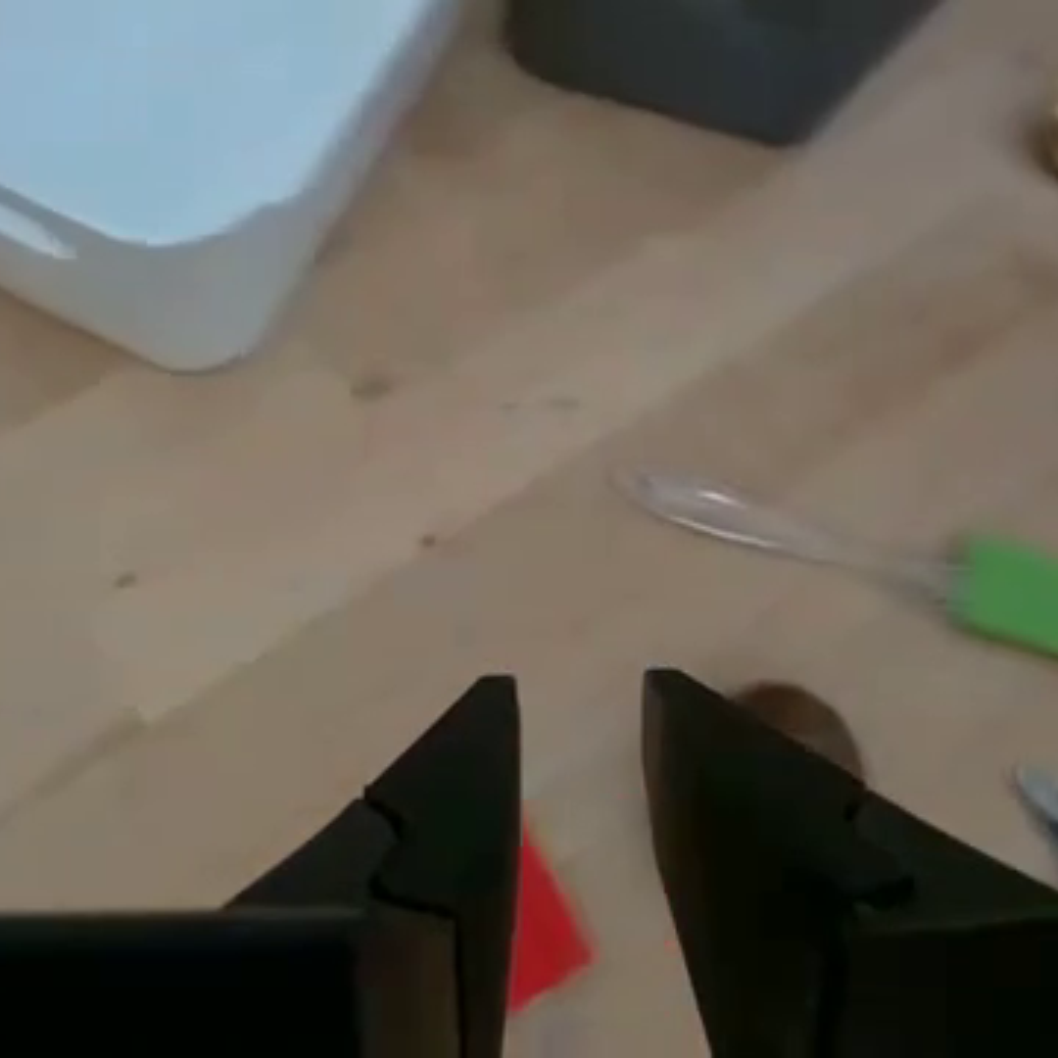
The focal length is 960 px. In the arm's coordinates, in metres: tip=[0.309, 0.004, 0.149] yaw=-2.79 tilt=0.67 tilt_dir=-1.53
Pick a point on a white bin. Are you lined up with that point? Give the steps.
White bin: pixel (113, 148)
Spot straight below the gripper: (390, 769)
Offset right in the picture ≈ -0.088 m
Offset up in the picture ≈ 0.179 m
Picture right, in the arm's axes = (cos(yaw), sin(yaw)) = (cos(-2.79), sin(-2.79)) = (-0.939, -0.344)
Picture up, in the arm's axes = (-sin(yaw), cos(yaw)) = (0.344, -0.939)
Move = offset right × picture right + offset up × picture up = -0.088 × (-0.939, -0.344) + 0.179 × (0.344, -0.939) = (0.144, -0.138) m
Goal = tip + move = (0.309, 0.004) + (0.144, -0.138) = (0.453, -0.134) m
Length of the move = √(0.144² + (-0.138)²) = 0.199 m
Lined up (within 0.02 m)? 0.199 ≥ 0.02, so no
